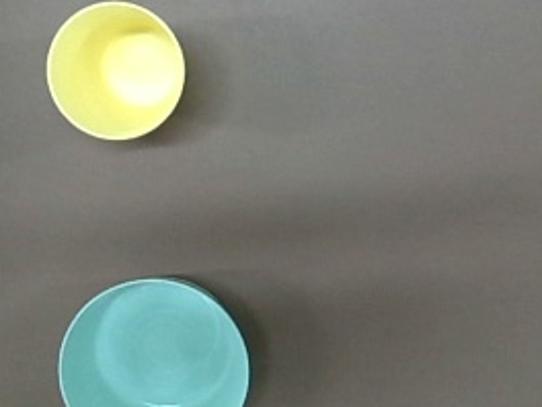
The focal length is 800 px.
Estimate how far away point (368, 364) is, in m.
0.541
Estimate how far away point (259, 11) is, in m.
0.519
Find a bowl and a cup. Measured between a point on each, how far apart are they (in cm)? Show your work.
Bowl: at (157, 373), depth: about 54.4 cm
Cup: at (115, 70), depth: about 52.2 cm
Difference across the image: about 20.6 cm
Depth difference = 54.4 - 52.2 = 2.2 cm
Distance = sqrt(difference across the image^2 + depth difference^2) = sqrt(20.6^2 + 2.2^2) = 20.7 cm
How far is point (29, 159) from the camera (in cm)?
53.0
